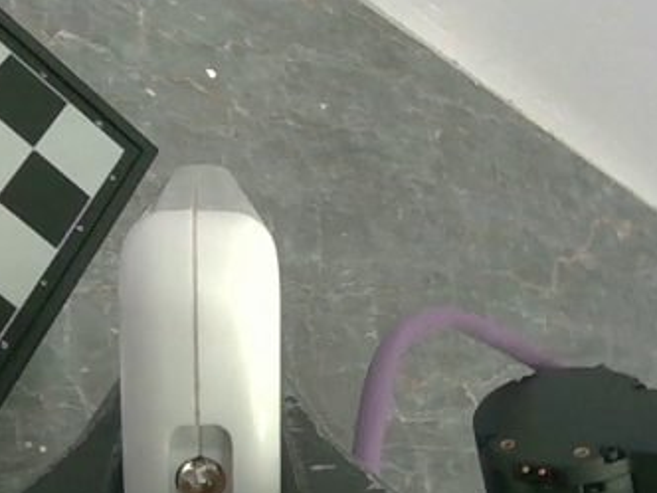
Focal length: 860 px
Q: Which object, the spot at (392, 288) or the spot at (612, 179), has more distance to the camera?
A: The spot at (612, 179).
Q: Which object, the spot at (404, 157) or the spot at (353, 408), has more distance to the camera?
A: The spot at (404, 157).
Q: how far away is the spot at (317, 123) from the camera in this shot
A: 23.5 inches.
Q: At what distance from the camera does the spot at (464, 391) appear?
A: 23.9 inches.
Q: Between the spot at (392, 288) and the spot at (612, 179), how far is it?
A: 15.7 inches.
